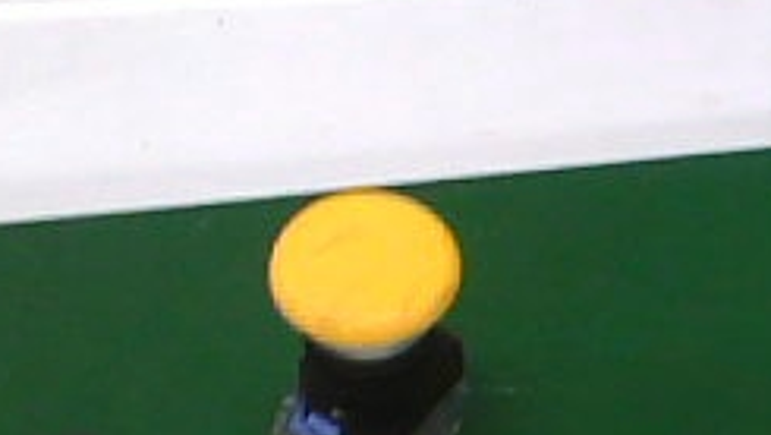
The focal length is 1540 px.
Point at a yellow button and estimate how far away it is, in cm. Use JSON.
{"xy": [363, 269], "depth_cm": 30.7}
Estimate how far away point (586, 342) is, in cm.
38.6
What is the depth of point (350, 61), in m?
0.537
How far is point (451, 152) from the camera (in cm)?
51.2
